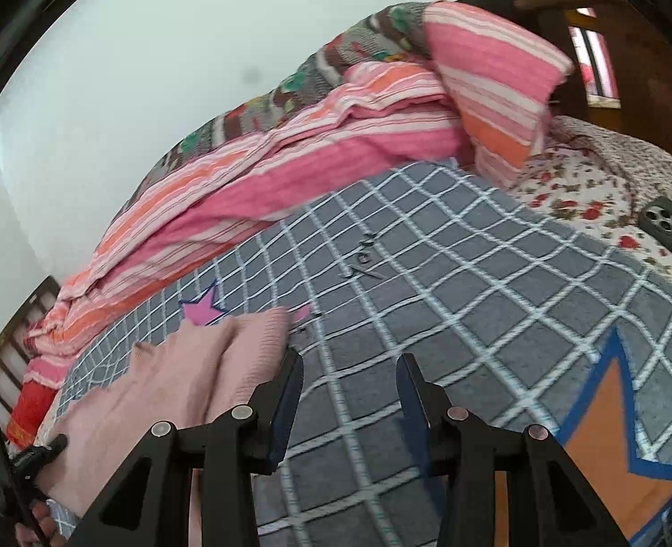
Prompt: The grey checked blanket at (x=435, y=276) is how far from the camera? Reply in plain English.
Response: I'd estimate 21.2 cm.

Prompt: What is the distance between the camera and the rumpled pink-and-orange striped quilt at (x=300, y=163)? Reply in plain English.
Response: I'd say 40.1 cm.

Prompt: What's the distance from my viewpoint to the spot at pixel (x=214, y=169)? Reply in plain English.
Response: About 44.0 cm.

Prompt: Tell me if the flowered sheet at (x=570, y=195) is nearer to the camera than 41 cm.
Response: Yes

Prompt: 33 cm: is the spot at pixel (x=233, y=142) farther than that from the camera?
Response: Yes

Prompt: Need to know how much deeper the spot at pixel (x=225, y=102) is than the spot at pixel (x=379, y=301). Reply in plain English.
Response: 31.7 cm behind.

